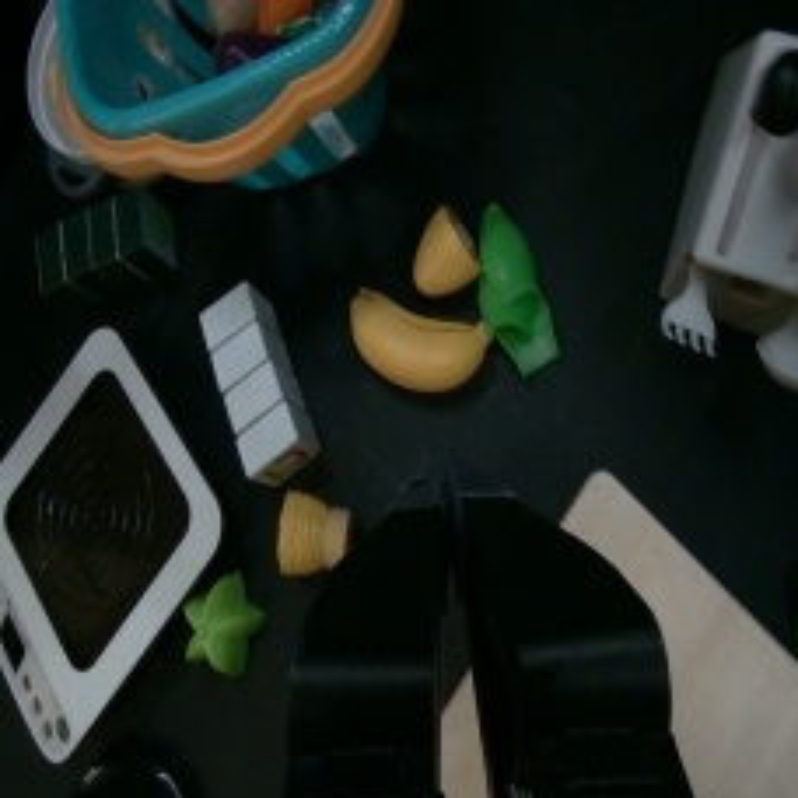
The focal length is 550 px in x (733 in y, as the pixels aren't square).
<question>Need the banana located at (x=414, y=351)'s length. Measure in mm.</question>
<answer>Approx. 80 mm.</answer>
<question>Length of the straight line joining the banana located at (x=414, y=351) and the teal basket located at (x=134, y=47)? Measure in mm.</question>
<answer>Approx. 243 mm.</answer>
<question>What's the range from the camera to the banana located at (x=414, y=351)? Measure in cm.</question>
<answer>Approx. 32.4 cm.</answer>
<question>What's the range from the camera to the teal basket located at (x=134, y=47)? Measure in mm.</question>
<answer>Approx. 359 mm.</answer>
